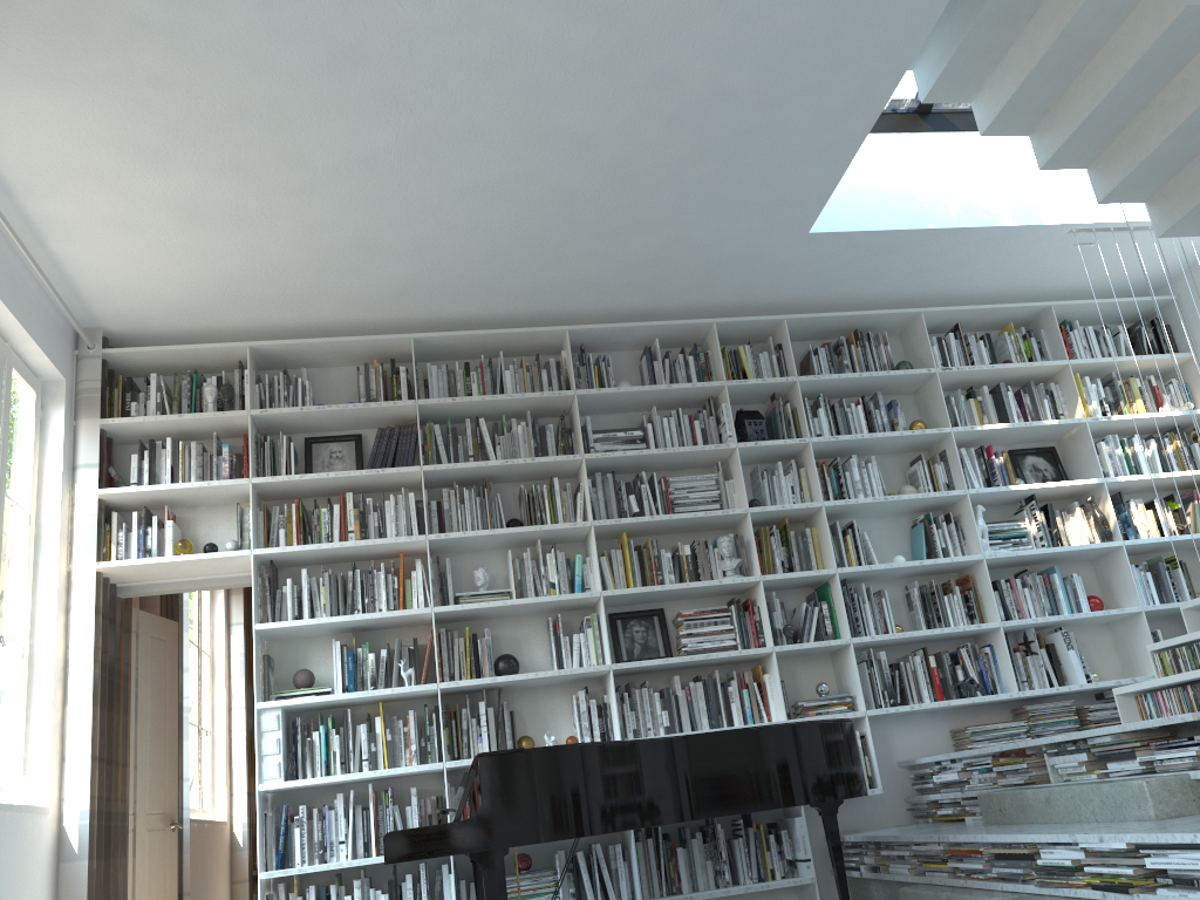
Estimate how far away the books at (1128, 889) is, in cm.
304.5
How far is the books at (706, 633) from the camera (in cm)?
543.2
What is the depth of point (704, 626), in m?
5.444
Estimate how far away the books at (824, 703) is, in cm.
533.7
